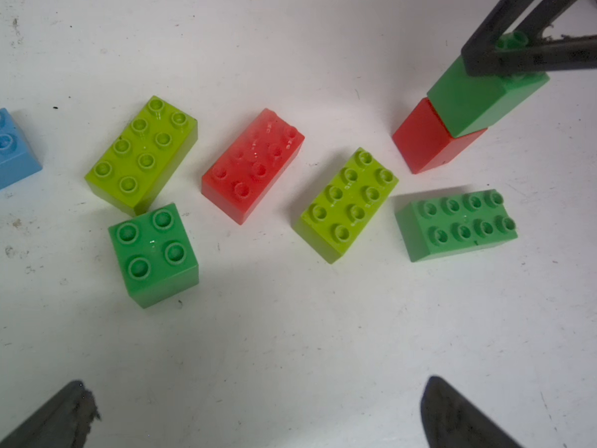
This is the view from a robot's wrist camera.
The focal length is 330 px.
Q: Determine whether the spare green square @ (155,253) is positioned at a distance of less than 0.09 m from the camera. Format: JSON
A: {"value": false}
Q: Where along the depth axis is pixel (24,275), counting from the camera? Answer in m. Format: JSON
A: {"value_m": 0.158}
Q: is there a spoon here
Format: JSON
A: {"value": false}
